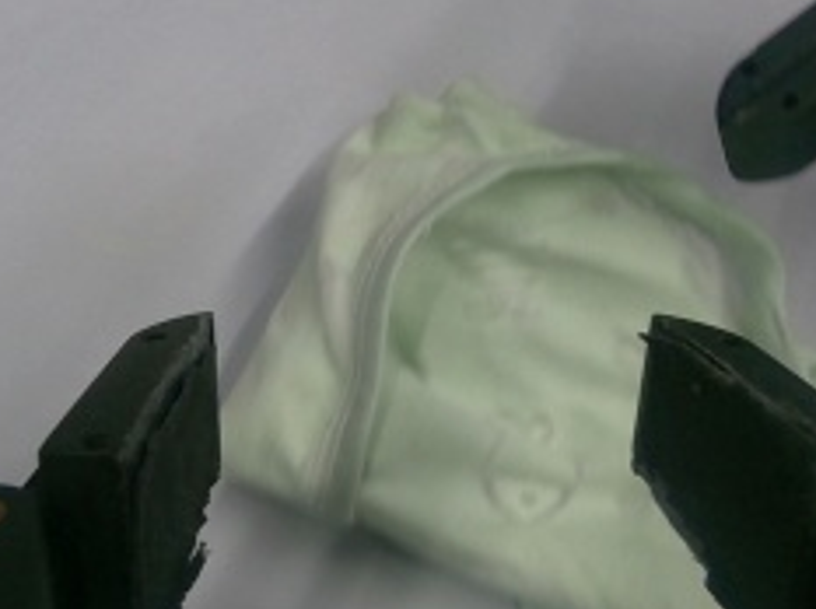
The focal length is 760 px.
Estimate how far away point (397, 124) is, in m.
0.18
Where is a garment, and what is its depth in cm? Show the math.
Location: (499, 411)
Opposite edges: (472, 579), (648, 167)
Span in the image = sqrt((648 - 472)^2 + (579 - 167)^2) = 448 px
True span: about 10.0 cm
Distance from the camera = focal length * true span / span in the image = 760 * 10.0 / 448 = 17.0 cm
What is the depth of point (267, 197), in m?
0.21
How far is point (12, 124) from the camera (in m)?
0.21
